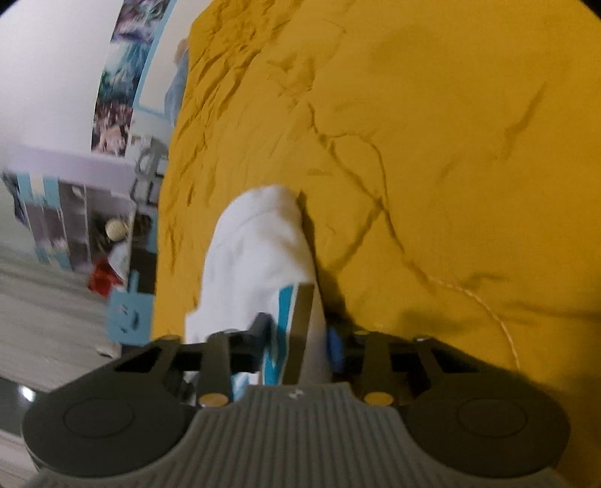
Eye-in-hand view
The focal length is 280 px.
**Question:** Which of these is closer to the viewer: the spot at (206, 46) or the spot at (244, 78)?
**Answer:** the spot at (244, 78)

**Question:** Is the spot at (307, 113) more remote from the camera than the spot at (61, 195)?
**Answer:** no

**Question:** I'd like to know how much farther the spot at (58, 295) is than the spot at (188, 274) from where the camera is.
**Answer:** ~1612 millimeters

